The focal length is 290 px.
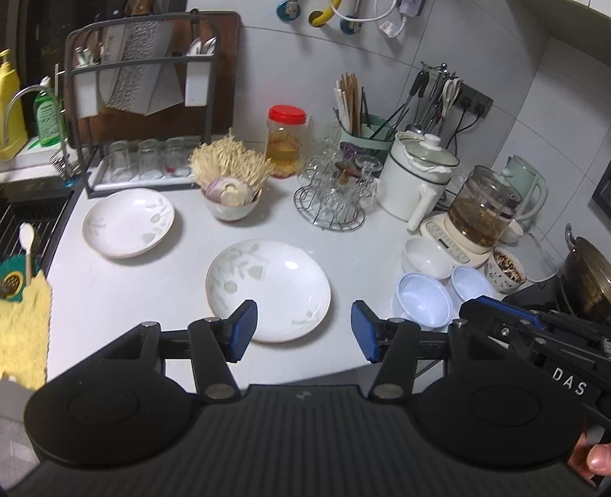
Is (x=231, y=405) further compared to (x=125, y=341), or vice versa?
(x=125, y=341)

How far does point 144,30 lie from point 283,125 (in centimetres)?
38.8

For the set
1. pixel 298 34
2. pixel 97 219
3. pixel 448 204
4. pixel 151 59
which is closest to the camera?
pixel 151 59

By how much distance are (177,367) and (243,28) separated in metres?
0.676

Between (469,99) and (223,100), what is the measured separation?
0.799m

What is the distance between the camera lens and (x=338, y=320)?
17.69 inches

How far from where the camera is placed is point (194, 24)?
1.312 feet

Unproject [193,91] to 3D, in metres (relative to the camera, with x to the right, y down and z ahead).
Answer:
(-0.210, -0.280, 0.461)

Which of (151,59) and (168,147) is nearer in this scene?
(151,59)

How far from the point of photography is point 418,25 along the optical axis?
58.2cm

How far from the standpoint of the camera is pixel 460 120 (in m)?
0.847

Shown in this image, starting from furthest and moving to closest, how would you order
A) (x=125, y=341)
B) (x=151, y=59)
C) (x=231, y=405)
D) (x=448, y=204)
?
(x=448, y=204) → (x=151, y=59) → (x=125, y=341) → (x=231, y=405)

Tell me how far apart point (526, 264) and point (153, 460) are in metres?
1.018

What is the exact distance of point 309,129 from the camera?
681mm

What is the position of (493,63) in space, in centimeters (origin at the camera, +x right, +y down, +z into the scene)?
(65.8, -61.7, 69.5)

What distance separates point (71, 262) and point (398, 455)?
551 millimetres

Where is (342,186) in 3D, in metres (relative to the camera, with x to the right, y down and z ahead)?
(0.074, -0.106, 0.561)

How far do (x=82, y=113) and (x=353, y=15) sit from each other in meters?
0.632

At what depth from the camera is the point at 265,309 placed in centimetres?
42.4

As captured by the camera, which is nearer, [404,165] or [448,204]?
[404,165]

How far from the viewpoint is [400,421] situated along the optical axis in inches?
1.93

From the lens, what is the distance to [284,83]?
0.638m

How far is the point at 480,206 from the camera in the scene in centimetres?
56.2
